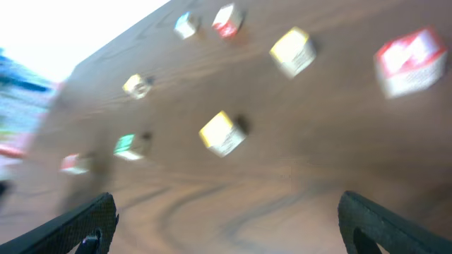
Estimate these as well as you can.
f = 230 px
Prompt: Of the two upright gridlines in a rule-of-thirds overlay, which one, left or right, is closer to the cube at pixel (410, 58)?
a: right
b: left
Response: a

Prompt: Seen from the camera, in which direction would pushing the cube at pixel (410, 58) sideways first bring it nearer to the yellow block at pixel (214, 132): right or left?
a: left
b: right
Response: a

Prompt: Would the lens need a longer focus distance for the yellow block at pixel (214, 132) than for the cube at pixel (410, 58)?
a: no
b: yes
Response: b

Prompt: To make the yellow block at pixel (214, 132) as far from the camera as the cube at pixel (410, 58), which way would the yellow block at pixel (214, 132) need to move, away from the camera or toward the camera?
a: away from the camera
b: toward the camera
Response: b

